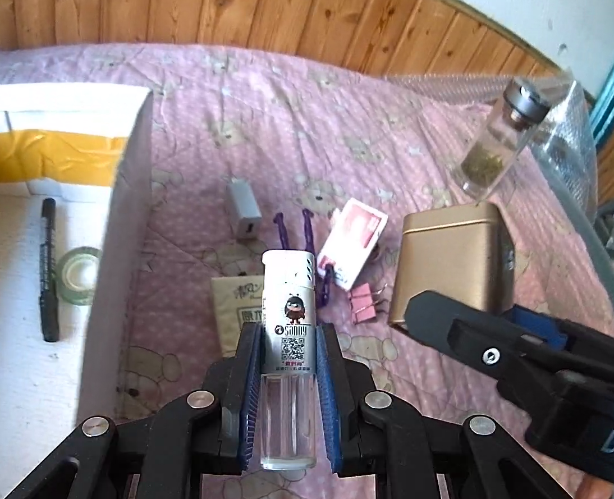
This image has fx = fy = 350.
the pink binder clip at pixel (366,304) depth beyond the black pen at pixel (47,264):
3.0 inches.
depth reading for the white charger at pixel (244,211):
11.2 inches.
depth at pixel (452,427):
2.9 inches.
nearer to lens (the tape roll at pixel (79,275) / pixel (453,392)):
The tape roll at pixel (79,275).
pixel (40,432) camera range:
6.0 inches.
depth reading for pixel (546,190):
23.7 inches.
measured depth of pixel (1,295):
7.5 inches.
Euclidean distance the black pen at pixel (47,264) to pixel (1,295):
2.0 inches.
